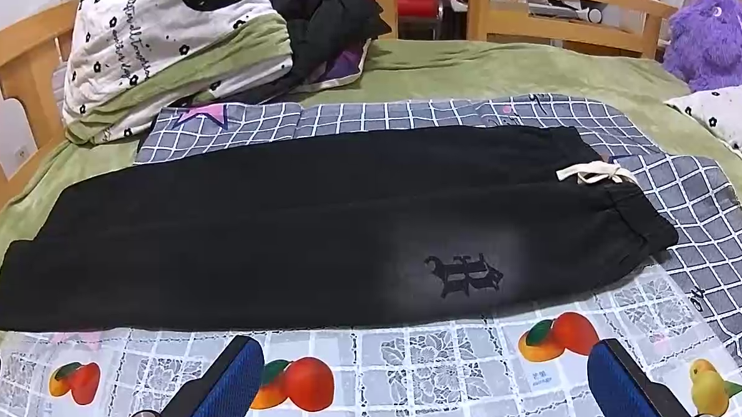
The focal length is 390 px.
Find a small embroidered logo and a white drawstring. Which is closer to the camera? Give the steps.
Small embroidered logo: pixel (466, 274), depth: about 36.8 cm
White drawstring: pixel (597, 174), depth: about 48.7 cm
Compare the depths: 36.8 < 48.7
Closer: small embroidered logo
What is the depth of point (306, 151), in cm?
53.5
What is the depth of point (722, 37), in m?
0.790
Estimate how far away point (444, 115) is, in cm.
67.1
